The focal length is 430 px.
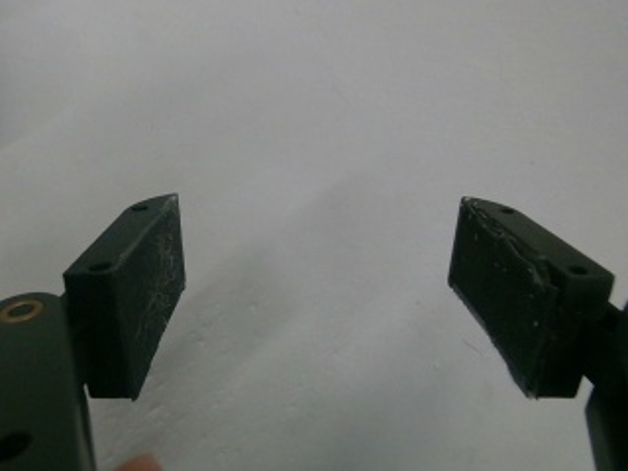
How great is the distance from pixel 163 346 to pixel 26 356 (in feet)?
0.230

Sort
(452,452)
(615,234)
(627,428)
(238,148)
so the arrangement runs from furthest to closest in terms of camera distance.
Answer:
(615,234) > (238,148) > (452,452) > (627,428)

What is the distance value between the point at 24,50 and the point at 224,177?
93mm

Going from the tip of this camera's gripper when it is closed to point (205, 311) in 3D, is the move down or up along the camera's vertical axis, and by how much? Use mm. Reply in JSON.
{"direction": "down", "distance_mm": 29}

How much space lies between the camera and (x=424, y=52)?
197 millimetres

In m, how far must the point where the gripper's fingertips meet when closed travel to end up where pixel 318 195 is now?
0.053

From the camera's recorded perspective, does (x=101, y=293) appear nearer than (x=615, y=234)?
Yes

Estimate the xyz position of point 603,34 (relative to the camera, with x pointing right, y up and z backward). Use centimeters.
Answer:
(14.7, 10.3, -22.4)

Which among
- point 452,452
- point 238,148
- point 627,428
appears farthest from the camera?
point 238,148

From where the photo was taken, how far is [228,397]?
0.127 m

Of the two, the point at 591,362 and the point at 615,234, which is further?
the point at 615,234

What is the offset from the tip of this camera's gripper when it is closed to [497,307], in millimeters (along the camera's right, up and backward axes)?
(39, -20, 17)

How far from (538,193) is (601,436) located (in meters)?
0.131

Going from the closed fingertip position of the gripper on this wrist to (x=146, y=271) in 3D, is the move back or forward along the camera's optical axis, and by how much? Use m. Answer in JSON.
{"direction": "back", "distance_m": 0.023}

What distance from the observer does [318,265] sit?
149mm

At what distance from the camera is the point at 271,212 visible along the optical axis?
0.501ft

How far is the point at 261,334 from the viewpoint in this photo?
0.136m

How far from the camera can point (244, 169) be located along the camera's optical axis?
6.18 inches

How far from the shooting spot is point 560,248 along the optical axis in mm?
83

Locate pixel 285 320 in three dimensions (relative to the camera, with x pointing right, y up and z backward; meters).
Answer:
(-0.010, -0.028, -0.139)

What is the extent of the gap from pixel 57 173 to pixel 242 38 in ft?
0.305

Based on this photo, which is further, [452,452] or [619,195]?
[619,195]

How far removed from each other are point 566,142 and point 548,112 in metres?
0.016

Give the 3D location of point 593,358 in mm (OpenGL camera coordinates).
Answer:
(49, -21, -77)

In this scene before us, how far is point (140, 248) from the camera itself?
82 mm

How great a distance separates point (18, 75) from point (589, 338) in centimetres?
19.3

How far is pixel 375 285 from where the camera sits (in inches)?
5.92
